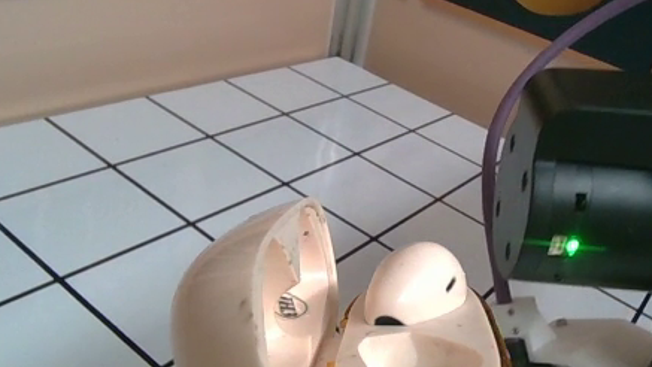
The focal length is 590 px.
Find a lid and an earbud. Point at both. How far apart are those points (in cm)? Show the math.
Lid: at (255, 299), depth ≈ 6.0 cm
Earbud: at (418, 284), depth ≈ 8.5 cm
Offset across the image ≈ 1.7 cm
Depth offset = 8.5 - 6.0 = 2.5 cm
Distance = √(offset across the image² + depth offset²) = √(1.7² + 2.5²) = 3.0 cm
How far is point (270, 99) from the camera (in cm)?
65.5
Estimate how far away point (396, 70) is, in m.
0.85
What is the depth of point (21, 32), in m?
0.51
